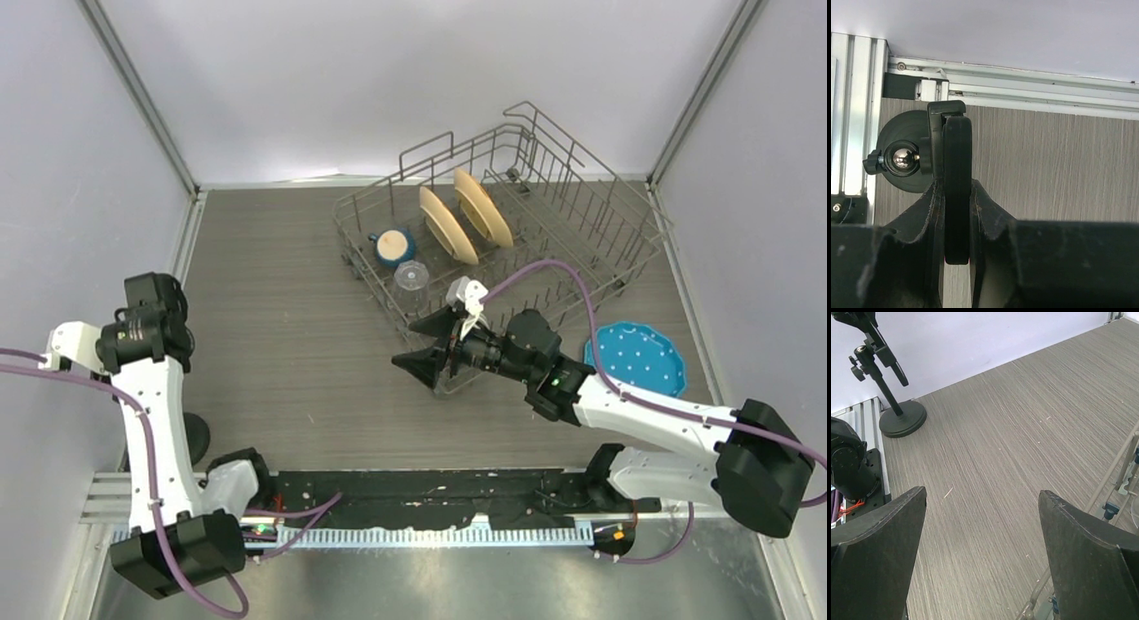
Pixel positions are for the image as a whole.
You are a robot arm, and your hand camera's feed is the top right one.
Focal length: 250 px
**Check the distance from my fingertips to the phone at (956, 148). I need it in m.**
0.040

